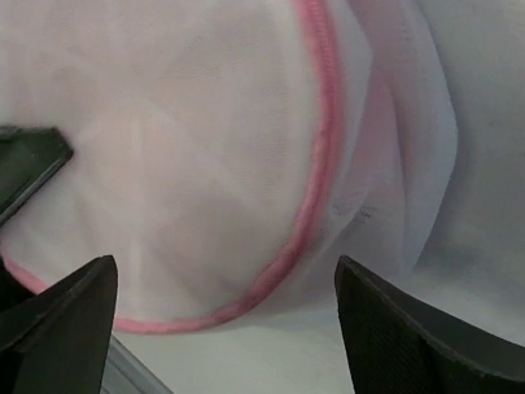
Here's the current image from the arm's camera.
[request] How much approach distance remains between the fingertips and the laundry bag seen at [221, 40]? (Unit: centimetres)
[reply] 3.4
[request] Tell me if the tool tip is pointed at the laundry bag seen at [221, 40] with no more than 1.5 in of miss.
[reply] no
